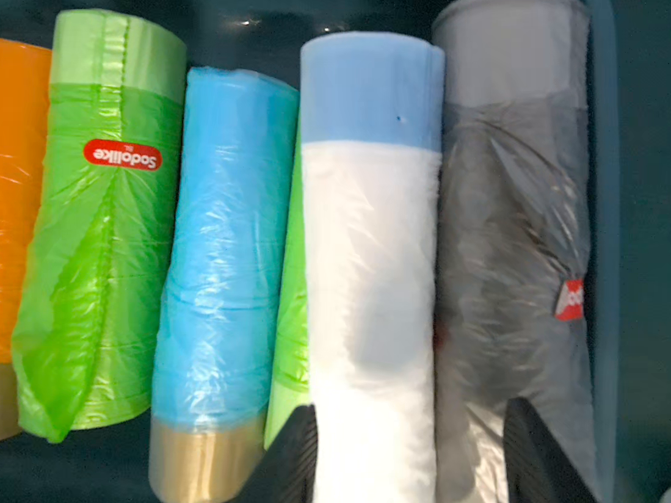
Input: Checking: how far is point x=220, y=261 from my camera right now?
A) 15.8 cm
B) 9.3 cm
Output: A)
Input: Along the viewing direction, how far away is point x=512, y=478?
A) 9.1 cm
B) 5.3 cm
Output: A)
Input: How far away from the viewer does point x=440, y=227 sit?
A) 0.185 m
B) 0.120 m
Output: B)
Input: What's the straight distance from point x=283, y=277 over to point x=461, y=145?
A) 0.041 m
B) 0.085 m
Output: B)
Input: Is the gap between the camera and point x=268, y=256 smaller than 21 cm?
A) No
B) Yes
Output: B)
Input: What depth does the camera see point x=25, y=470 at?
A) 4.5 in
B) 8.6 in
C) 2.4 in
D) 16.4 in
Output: B)
